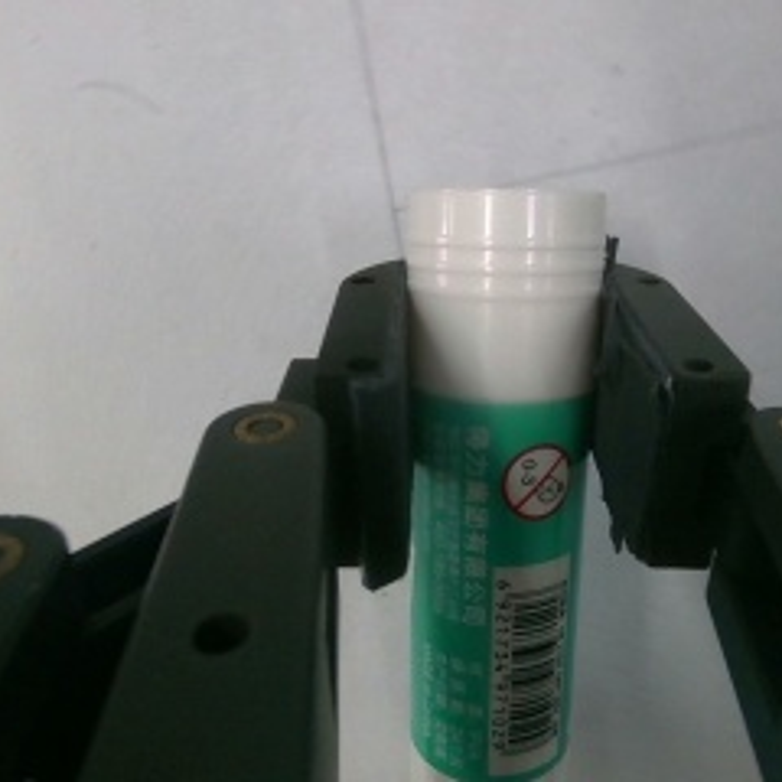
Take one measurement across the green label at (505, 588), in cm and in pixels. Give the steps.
Actual size: about 2.4 cm
Edges: (414, 585), (573, 591)
Apparent size = sqrt((573 - 414)^2 + (591 - 585)^2) = 159 px
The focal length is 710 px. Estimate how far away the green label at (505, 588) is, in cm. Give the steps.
Depth = focal length * actual size / apparent size = 710 * 2.4 / 159 = 10.7 cm
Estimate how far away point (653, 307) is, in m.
0.094
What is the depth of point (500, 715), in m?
0.108
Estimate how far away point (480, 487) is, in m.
0.099
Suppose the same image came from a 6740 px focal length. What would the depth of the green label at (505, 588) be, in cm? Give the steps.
Depth = focal length * actual size / apparent size = 6740 * 2.4 / 159 = 101.7 cm
